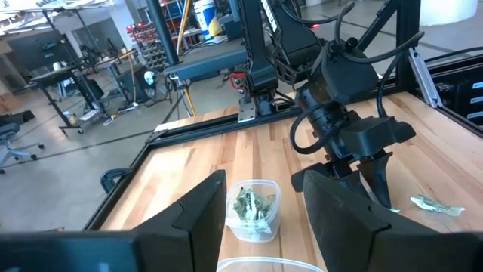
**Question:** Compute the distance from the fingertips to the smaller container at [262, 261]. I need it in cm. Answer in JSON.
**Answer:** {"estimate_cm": 26.9}

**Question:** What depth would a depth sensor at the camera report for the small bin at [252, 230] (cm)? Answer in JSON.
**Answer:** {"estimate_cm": 32.9}

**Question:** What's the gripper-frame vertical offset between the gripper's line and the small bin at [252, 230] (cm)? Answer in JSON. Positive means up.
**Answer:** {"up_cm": -17.4}

